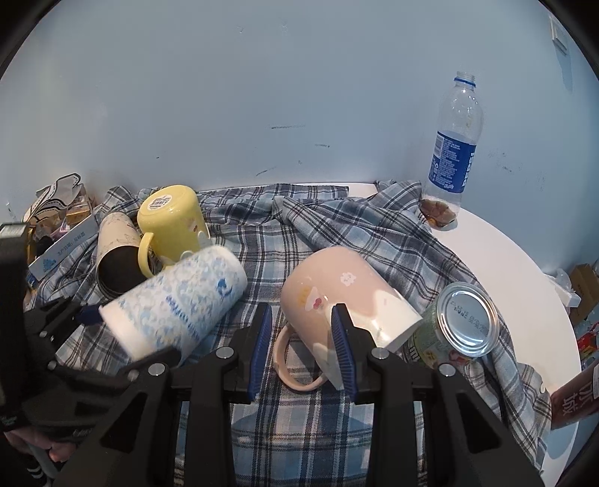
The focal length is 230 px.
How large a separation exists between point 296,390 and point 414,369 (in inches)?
5.29

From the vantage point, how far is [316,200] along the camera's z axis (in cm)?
35.2

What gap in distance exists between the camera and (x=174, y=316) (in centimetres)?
15.9

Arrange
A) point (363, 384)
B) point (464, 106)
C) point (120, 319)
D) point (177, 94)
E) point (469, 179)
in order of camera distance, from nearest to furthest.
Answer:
point (363, 384) → point (120, 319) → point (464, 106) → point (177, 94) → point (469, 179)

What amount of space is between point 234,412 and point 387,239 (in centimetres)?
26.0

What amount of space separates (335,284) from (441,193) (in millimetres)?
247

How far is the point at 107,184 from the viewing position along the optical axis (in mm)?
401

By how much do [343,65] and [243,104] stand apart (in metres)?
0.176

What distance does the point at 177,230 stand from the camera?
0.238 metres

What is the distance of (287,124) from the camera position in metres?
0.347

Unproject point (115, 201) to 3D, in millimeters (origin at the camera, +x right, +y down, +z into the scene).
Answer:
(-398, -106, 376)

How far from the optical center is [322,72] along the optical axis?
280 millimetres

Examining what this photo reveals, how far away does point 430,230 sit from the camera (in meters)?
0.307

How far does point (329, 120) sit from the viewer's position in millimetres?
340

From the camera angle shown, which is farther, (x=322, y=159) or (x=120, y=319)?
(x=322, y=159)

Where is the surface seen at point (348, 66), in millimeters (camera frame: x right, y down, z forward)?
(78, -288, 269)

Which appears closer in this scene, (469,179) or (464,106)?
(464,106)

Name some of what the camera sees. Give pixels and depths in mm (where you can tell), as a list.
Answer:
- clear bottle (453, 150)
- white table (524, 277)
- wall (262, 94): 308 mm
- glossy pink mug (337, 296): 147 mm
- tin can (455, 326): 128 mm
